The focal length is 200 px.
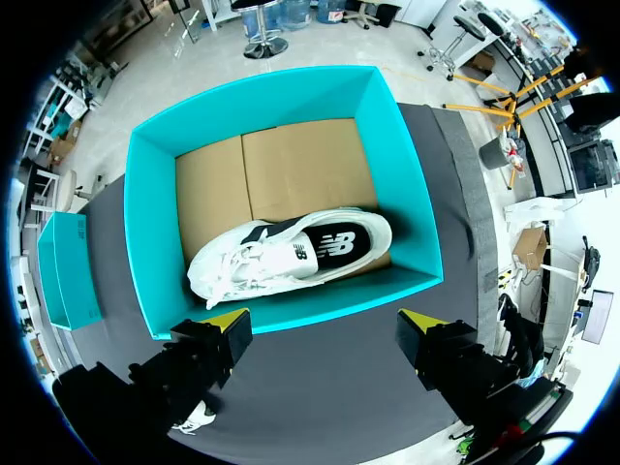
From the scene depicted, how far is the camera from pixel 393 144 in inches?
9.35

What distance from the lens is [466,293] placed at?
364mm

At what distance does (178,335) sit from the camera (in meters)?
0.061

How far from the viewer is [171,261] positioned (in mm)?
257

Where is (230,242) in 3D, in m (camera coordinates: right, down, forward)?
(-0.128, 0.006, 0.253)

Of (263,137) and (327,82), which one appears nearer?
(327,82)

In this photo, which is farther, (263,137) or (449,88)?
(449,88)

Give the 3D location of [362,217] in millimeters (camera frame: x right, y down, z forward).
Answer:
(43, -24, 232)

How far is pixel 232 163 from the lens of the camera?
308 mm

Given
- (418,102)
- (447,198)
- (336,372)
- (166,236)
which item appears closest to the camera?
(166,236)

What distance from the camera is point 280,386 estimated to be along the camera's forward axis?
31.6 centimetres

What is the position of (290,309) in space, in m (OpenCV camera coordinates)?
(-0.041, 0.082, 0.222)

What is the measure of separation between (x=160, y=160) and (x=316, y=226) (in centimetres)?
29.4

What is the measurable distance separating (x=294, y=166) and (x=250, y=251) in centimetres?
16.9

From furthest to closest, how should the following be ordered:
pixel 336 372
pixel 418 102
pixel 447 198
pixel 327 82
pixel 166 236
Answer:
1. pixel 418 102
2. pixel 447 198
3. pixel 336 372
4. pixel 166 236
5. pixel 327 82

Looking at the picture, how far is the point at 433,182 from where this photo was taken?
14.04 inches

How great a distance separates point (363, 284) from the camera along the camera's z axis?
0.265 metres

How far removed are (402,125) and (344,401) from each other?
502 mm

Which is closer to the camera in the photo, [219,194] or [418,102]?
[219,194]

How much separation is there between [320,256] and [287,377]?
254 millimetres

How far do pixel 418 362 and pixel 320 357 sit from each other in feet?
0.988

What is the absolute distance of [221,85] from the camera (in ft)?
0.587

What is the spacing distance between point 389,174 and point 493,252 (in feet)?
1.193
